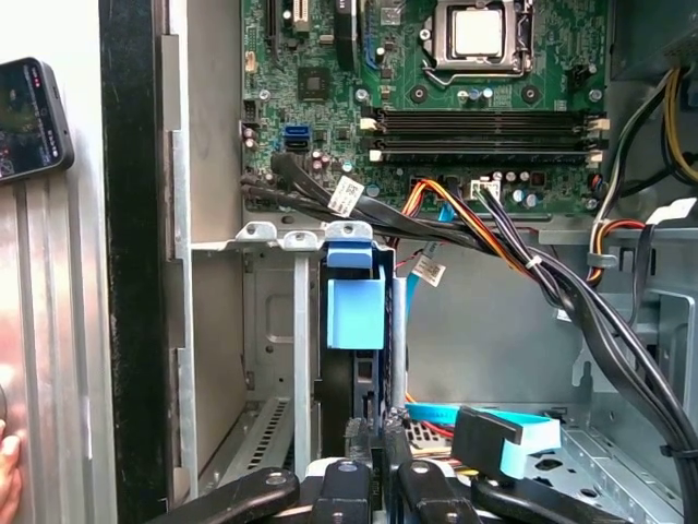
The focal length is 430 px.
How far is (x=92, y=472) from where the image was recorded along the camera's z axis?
336 mm

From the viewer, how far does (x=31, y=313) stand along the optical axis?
0.326 metres

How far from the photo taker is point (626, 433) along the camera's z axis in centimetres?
26.8

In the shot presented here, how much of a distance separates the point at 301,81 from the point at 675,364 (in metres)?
0.314

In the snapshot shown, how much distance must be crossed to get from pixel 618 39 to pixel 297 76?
0.219 meters

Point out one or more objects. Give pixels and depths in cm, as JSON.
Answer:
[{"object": "phone", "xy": [27, 114], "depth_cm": 30.1}, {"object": "disk", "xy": [356, 310], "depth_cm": 16.1}, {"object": "metal drive cage", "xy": [256, 329], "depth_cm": 31.8}]

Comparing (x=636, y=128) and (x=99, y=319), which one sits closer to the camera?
(x=636, y=128)

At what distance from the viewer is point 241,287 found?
12.20 inches

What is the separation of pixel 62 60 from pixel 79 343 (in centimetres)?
20.9

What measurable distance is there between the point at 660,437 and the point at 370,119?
0.827 ft

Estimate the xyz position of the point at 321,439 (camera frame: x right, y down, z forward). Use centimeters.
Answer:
(-1.1, 6.8, 17.0)

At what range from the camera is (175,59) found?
145 mm

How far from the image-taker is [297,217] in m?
0.307

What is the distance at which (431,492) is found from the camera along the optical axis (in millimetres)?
94

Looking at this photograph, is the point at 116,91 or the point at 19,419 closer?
the point at 116,91

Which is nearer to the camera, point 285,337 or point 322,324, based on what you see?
point 322,324

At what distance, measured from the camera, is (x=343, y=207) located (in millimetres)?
231

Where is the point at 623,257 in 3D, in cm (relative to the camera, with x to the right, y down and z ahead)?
(16.8, -0.6, 26.1)
